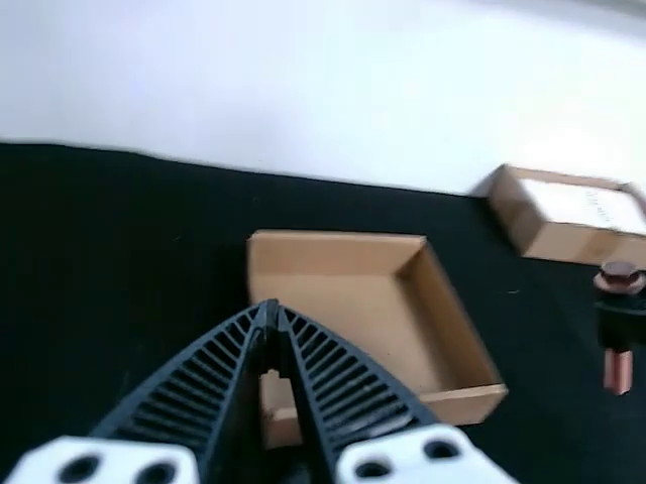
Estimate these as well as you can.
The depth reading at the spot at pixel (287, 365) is 11 centimetres.
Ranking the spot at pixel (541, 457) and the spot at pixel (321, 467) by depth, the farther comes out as the spot at pixel (541, 457).
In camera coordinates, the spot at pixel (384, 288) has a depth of 40 centimetres.
